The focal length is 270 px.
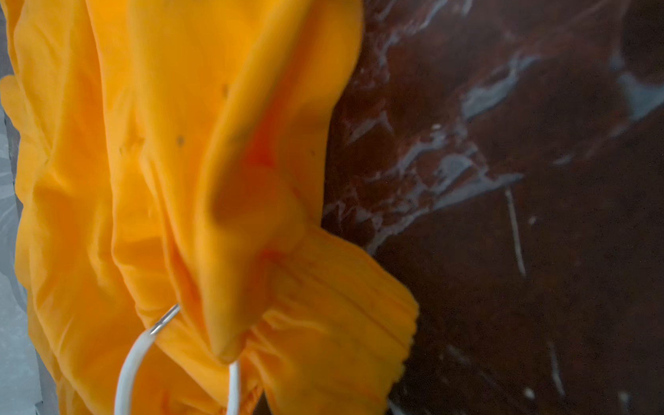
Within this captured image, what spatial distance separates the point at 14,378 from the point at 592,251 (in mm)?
871

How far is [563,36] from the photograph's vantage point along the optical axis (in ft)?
0.208

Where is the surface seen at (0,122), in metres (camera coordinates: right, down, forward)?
(-0.636, -0.154, 0.481)

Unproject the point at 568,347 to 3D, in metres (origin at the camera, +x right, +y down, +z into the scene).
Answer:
(0.057, 0.032, 0.068)

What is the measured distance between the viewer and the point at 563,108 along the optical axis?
6.5 centimetres

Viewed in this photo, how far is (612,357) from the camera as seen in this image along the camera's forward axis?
64 mm

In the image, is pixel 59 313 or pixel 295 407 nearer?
pixel 295 407

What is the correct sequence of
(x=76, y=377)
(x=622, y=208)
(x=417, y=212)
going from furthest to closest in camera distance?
(x=76, y=377)
(x=417, y=212)
(x=622, y=208)

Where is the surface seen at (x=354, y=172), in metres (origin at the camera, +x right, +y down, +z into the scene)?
(0.007, -0.011, 0.093)

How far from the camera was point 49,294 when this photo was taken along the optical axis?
0.148 meters

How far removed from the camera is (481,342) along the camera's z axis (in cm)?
7.7

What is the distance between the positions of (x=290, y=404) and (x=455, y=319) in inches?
2.00

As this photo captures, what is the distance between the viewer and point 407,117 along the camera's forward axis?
83 millimetres

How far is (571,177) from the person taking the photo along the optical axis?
0.065m

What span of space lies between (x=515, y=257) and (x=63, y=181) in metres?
0.229

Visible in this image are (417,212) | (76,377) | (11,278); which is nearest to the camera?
(417,212)

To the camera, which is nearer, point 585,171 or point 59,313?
point 585,171

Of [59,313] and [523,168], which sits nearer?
[523,168]

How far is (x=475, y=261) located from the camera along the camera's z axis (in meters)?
0.076

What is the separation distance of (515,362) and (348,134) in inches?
3.06

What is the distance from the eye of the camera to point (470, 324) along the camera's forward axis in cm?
7.8

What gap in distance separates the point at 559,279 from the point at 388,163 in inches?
2.00

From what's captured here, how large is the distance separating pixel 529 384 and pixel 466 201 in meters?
0.047
